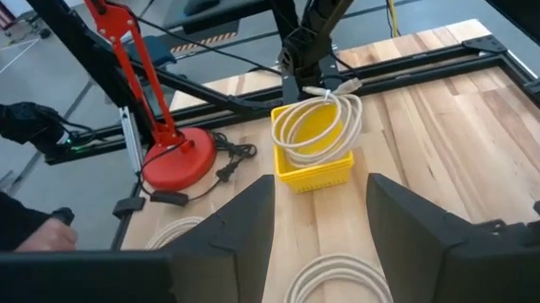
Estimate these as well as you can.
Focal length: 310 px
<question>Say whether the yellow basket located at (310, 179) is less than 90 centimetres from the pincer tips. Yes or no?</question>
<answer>Yes.</answer>
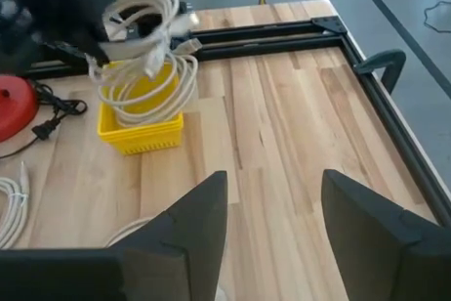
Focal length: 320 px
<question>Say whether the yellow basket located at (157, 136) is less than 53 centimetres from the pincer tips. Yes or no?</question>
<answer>Yes.</answer>
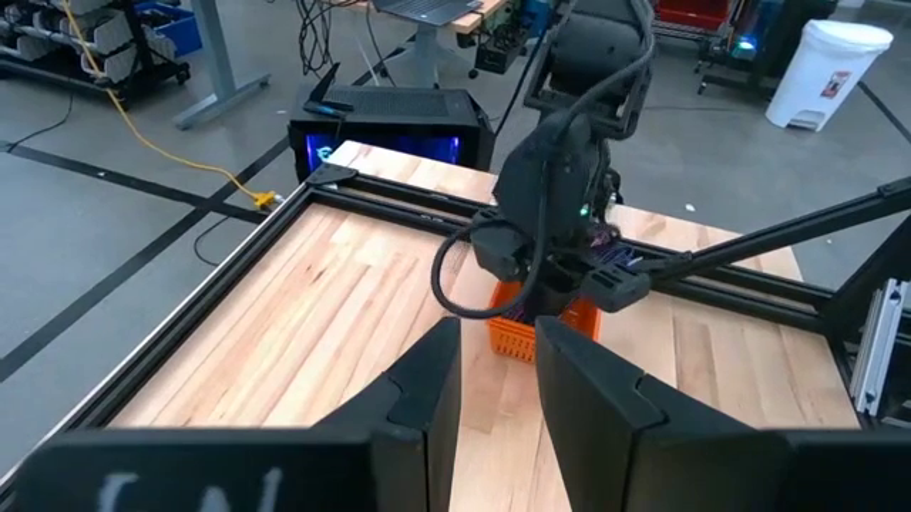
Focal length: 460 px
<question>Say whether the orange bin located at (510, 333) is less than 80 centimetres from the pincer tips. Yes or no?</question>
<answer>Yes.</answer>
